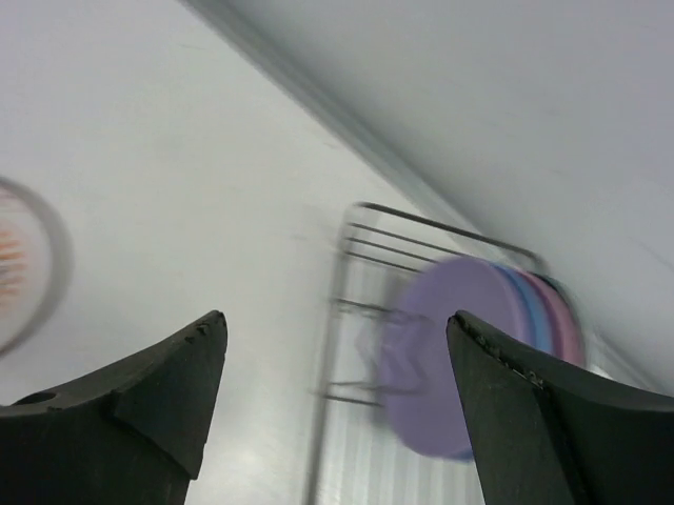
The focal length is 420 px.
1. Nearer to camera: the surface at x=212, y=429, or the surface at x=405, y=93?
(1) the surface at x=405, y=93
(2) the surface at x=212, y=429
2
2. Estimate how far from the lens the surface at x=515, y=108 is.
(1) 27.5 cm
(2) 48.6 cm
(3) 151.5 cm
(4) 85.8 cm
2
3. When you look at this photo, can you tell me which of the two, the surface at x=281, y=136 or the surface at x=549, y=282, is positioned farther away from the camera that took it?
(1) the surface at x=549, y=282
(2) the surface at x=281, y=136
2
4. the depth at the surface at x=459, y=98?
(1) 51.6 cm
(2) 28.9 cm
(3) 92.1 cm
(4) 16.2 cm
1
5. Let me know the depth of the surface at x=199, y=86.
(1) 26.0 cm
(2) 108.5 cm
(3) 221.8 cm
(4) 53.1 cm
4
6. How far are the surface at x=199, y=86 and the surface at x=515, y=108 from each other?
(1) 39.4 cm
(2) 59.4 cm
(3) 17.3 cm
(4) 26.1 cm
1
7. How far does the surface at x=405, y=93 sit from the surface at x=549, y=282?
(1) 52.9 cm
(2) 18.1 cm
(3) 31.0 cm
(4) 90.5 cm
3
